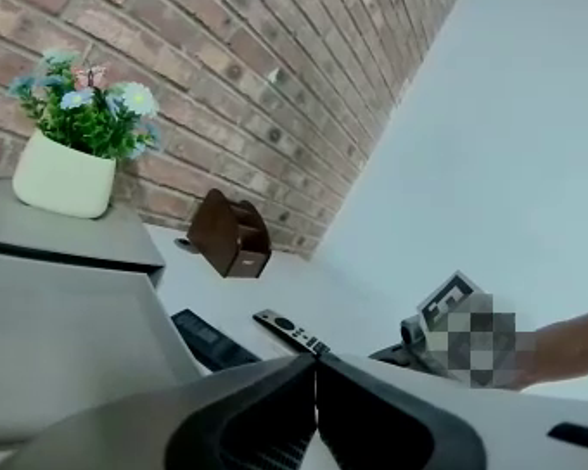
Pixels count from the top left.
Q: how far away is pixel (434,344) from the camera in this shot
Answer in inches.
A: 7.1 in
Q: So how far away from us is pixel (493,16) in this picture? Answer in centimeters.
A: 70.7 cm
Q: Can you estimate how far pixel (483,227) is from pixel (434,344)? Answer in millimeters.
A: 712 mm
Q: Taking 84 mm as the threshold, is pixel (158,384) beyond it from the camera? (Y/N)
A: Y
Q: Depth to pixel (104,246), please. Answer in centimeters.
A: 26.5 cm
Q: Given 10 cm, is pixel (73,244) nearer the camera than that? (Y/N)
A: N
